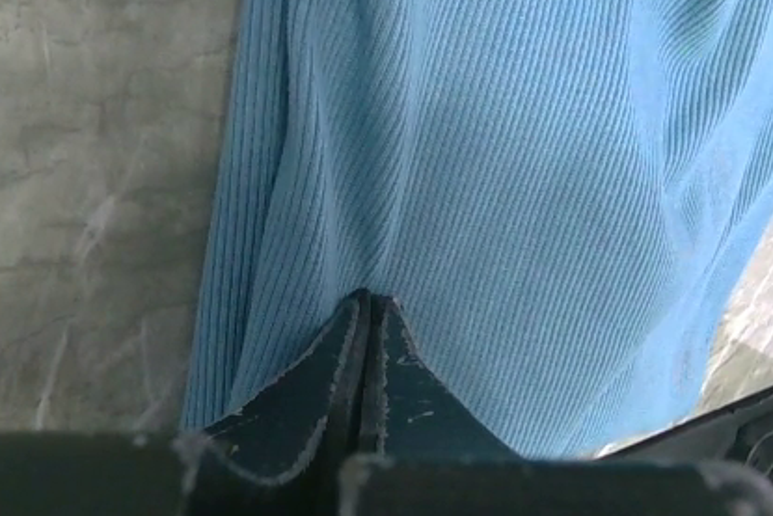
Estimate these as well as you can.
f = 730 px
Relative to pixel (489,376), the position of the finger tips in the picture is higher.
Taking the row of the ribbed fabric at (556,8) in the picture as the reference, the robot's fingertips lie below it.
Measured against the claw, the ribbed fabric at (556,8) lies right.
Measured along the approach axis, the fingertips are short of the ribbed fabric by 2.0 in.
